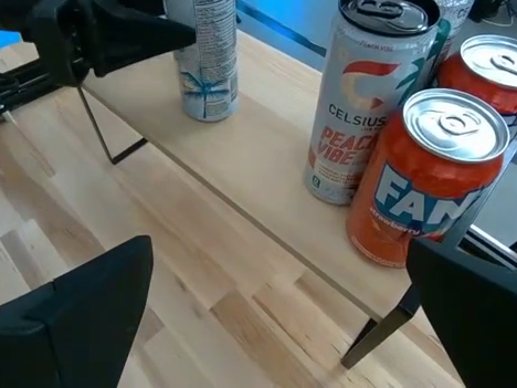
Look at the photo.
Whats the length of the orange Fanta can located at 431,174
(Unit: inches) Approximately 4.9 inches.
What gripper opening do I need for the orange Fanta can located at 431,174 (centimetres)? Approximately 6.1 centimetres.
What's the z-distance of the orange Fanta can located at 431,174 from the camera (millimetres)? Approximately 182 millimetres.
